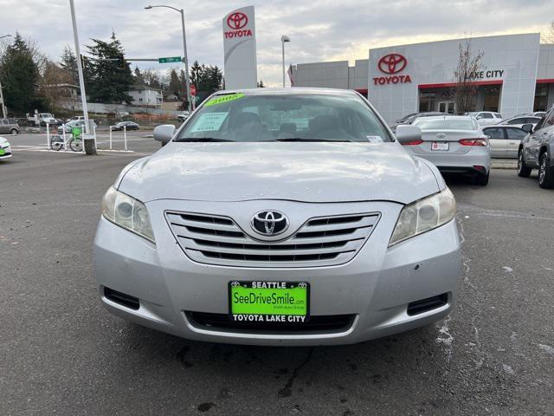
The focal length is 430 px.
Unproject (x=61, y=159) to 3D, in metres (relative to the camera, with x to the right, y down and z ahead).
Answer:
(-7.99, -1.81, 15.91)

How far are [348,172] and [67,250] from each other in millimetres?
3490

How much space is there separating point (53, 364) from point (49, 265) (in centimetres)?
191

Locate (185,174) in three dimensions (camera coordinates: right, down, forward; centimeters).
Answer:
(-50, -18, 235)

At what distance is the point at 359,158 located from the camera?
2.65 meters

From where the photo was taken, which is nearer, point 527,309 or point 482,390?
point 482,390

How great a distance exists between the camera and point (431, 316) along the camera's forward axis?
6.98ft

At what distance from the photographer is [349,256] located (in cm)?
195

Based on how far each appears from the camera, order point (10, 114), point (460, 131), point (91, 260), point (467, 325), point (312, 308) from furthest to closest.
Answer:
1. point (10, 114)
2. point (460, 131)
3. point (91, 260)
4. point (467, 325)
5. point (312, 308)

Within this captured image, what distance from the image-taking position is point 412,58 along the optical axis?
3488cm

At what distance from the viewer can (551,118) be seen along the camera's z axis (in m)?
8.44

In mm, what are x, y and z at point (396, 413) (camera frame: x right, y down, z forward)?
(555, 952, 1992)

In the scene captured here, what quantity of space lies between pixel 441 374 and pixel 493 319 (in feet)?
2.81

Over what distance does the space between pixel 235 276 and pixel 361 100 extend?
8.56 ft

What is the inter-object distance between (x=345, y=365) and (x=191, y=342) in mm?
932

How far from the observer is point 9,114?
6153cm

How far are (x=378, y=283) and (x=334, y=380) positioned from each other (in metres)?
0.65

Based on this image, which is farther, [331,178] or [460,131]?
[460,131]

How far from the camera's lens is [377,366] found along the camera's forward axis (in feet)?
7.79

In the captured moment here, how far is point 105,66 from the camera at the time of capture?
72.9 meters

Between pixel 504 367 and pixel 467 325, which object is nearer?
pixel 504 367

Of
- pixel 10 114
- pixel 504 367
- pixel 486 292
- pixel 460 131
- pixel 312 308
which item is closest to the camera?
pixel 312 308

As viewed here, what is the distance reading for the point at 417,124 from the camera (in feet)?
29.4
